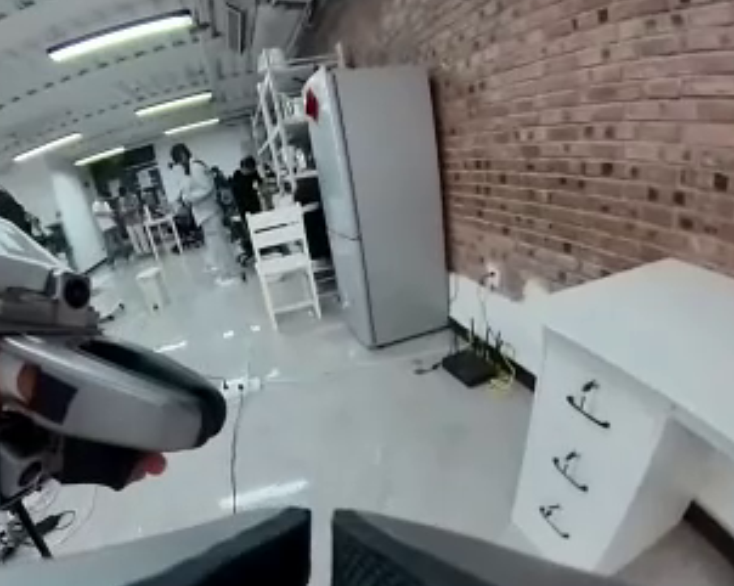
The point at [156, 176] appears at a camera distance of 475 centimeters.
The point at [394, 132] lies at roughly 187 centimeters from the camera.
In terms of distance to the camera, between the point at [227, 382] and the point at [305, 283] the larger belongs to the point at [305, 283].
Measured from the camera, the point at [122, 528] is 109 centimeters away.
A straight line from the point at [305, 283] to the point at [227, 382] would be 131 centimeters long.
The distance of the point at [156, 176] from the point at [219, 15] is about 243 centimeters.
The camera sees the point at [139, 334] at a depth of 297 centimeters.
